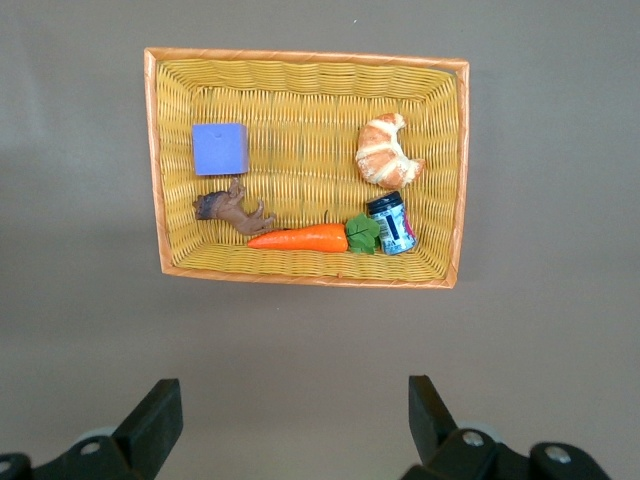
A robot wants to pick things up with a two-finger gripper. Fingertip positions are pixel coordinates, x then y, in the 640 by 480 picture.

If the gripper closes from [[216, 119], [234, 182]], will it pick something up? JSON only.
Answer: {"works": true}

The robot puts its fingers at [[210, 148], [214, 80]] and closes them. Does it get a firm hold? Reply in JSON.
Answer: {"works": false, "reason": "finger_hits_object"}

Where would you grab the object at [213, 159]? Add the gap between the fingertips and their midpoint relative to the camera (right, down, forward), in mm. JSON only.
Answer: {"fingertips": [[223, 119], [225, 181]], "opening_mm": 80, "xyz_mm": [-129, -120, 511]}

